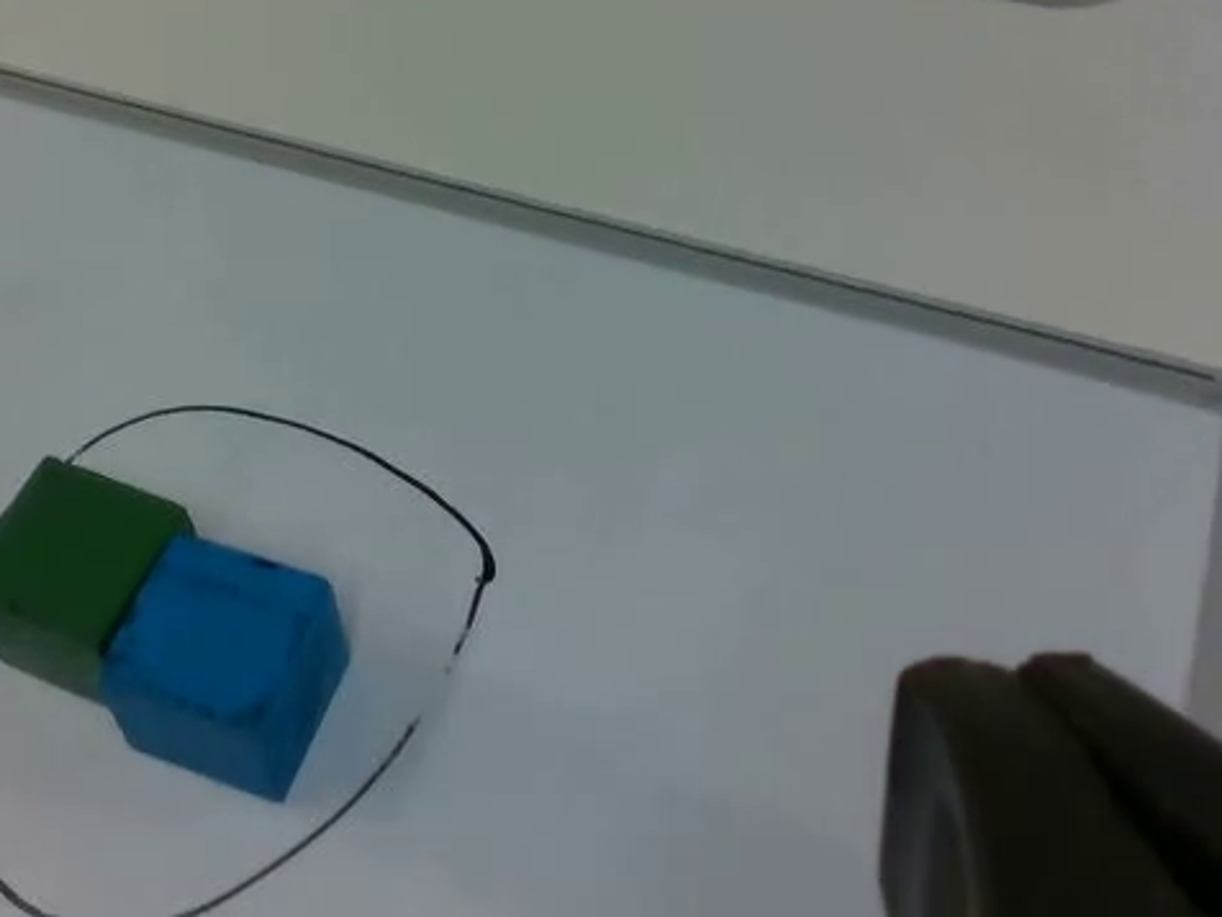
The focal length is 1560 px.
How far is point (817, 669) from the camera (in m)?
0.466
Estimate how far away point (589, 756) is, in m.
0.453
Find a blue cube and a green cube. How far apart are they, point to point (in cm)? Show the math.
Blue cube: at (224, 661), depth ≈ 42.3 cm
Green cube: at (47, 584), depth ≈ 44.2 cm
Difference in the image plane ≈ 5.5 cm
Depth difference = 44.2 - 42.3 = 1.9 cm
Total distance = sqrt(difference in the image plane^2 + depth difference^2) = sqrt(5.5^2 + 1.9^2) = 5.8 cm
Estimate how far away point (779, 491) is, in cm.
50.7
